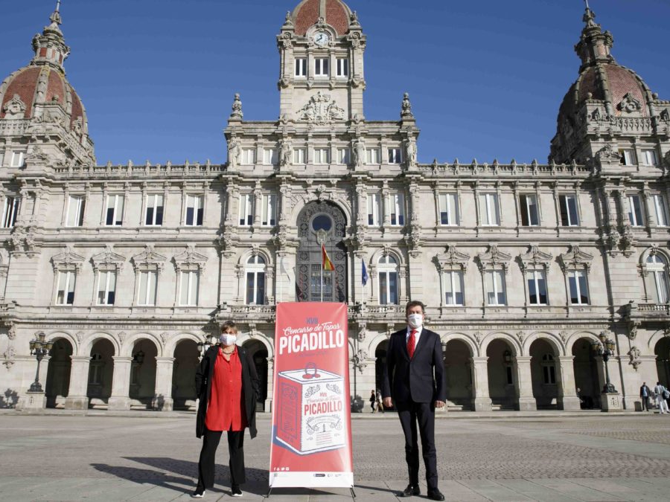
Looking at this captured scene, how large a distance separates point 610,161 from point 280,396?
41919 mm

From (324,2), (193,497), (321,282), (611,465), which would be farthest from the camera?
(324,2)

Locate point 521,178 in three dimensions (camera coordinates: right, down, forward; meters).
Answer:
(15.20, -5.95, 41.60)

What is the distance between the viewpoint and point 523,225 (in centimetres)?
4088

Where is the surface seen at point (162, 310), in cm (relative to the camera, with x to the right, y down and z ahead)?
(-1316, 455, 3834)

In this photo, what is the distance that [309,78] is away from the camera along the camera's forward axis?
43.6m

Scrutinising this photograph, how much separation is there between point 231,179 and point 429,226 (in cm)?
1630

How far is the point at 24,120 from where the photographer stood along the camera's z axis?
141 ft

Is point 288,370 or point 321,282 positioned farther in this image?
point 321,282

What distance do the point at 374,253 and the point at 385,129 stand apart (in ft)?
34.5

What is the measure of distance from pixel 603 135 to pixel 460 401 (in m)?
25.2

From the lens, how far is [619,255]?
39939mm

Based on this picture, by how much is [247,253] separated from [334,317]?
31746mm

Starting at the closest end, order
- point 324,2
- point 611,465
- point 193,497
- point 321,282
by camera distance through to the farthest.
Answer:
point 193,497
point 611,465
point 321,282
point 324,2

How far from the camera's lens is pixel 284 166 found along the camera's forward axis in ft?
133

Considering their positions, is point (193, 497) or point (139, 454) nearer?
point (193, 497)

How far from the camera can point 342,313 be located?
862 centimetres

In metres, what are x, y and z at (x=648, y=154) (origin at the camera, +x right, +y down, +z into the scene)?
(26.40, -8.14, 43.16)

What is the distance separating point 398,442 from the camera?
53.6 ft

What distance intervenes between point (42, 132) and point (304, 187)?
2268cm

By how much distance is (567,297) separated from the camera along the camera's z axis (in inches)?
1545

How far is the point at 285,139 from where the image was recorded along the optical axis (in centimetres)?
4139

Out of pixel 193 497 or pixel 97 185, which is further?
pixel 97 185
